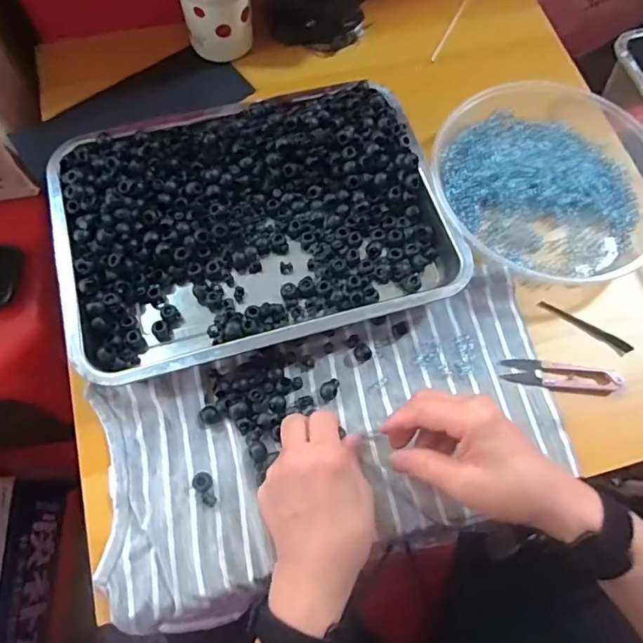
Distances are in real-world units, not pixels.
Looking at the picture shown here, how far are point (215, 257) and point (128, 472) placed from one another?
200 mm

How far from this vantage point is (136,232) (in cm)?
47.2

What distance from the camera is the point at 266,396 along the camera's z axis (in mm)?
437

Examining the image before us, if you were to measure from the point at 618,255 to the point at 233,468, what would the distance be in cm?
41.3

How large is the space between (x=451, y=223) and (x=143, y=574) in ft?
1.270

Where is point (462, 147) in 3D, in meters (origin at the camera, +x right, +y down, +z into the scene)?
(0.144, -0.179, 0.530)

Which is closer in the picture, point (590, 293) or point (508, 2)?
point (590, 293)

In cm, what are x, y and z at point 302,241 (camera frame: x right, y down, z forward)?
(-1.8, -7.7, 49.5)

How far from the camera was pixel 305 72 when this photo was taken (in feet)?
1.893

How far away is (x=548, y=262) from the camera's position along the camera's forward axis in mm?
497

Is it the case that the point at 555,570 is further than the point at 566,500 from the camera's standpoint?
Yes

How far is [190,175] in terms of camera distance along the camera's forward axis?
503 mm

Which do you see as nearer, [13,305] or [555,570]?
[555,570]

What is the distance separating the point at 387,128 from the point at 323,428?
299 millimetres

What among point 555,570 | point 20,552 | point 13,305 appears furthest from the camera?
point 20,552

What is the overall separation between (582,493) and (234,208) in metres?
0.373

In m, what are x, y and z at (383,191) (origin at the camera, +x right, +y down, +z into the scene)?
(0.060, -0.125, 0.499)

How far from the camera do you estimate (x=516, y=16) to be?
1.986 feet

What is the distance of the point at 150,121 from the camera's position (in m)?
0.556

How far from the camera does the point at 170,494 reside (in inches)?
16.38

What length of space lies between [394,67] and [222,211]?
0.270m

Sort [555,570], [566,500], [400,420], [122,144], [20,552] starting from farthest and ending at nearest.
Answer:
[20,552] > [122,144] > [555,570] > [400,420] > [566,500]

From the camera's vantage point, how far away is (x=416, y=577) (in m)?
0.575
